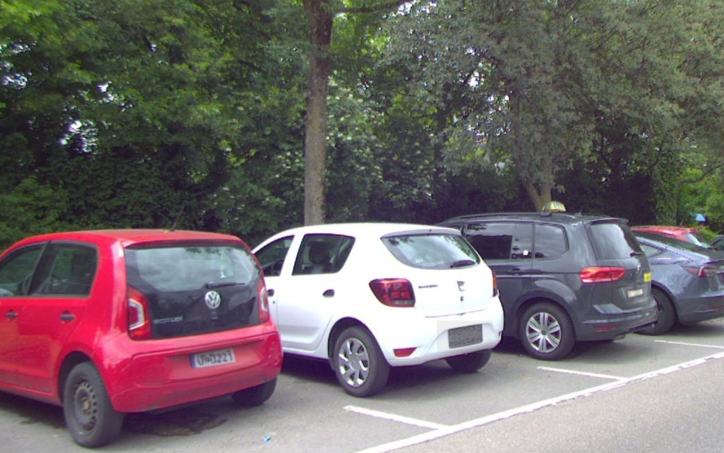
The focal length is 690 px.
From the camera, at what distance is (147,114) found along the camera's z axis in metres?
14.3

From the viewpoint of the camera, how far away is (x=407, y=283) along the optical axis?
6106 millimetres

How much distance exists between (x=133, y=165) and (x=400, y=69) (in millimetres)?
7638

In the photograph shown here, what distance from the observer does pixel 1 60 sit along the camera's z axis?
510 inches

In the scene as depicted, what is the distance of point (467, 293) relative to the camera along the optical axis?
6399mm

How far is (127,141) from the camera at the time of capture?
14.5 metres

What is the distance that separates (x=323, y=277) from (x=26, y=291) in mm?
2505

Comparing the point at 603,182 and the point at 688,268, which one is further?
the point at 603,182

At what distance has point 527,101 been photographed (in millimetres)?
13217

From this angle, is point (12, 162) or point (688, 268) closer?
point (688, 268)

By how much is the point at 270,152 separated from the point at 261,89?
1.59 meters

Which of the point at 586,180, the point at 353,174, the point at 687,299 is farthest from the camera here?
the point at 586,180

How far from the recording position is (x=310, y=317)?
669 centimetres

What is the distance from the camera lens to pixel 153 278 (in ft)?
17.5

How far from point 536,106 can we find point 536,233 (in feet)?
22.9

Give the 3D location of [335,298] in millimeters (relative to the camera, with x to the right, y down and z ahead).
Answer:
(-238, 639, 6410)

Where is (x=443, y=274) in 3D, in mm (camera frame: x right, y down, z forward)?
(740, 417, 6241)

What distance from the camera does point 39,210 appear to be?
14.1 metres

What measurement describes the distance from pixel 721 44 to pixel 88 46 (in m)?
13.4

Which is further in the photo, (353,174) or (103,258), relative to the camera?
(353,174)

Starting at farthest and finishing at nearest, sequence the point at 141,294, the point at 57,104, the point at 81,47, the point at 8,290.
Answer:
the point at 57,104 > the point at 81,47 > the point at 8,290 > the point at 141,294

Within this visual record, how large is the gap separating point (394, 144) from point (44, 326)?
15.3 m

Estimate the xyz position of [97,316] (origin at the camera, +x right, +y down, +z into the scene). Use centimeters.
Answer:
(-183, 60, 488)
